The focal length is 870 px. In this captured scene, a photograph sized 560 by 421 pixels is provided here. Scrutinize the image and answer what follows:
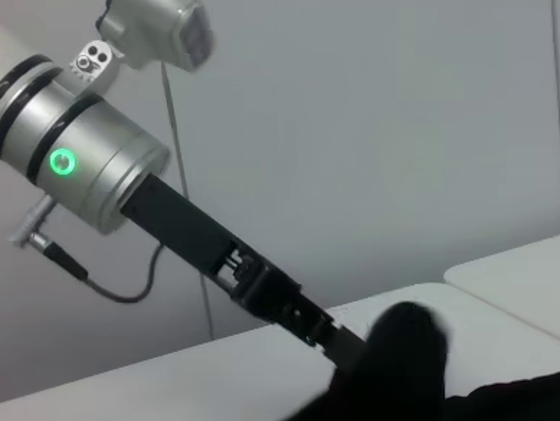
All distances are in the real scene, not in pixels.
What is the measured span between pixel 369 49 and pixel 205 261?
16.92 inches

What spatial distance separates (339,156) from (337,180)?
0.081 feet

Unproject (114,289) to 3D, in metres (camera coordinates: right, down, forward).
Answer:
(-0.154, 0.073, 0.831)

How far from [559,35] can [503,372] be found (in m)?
0.404

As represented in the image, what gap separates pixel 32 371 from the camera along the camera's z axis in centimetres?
81.8

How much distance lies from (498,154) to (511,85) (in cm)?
7.2

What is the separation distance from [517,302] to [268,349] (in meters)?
0.218

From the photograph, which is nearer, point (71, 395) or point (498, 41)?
point (71, 395)

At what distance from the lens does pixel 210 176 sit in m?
0.827

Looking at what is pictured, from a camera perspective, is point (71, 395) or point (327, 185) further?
point (327, 185)

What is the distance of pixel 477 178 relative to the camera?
893 millimetres

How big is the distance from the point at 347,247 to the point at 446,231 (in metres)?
0.109

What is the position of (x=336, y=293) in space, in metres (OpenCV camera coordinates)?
(0.057, 0.084, 0.885)

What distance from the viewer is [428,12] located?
32.84 inches

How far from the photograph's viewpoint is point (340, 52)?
2.703ft

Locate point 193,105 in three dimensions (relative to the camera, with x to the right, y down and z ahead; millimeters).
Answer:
(-79, -96, 806)

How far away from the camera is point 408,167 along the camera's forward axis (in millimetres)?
871

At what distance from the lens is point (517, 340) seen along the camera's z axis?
26.70 inches

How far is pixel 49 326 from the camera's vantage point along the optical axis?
815 mm

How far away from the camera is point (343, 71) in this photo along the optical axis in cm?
82.9
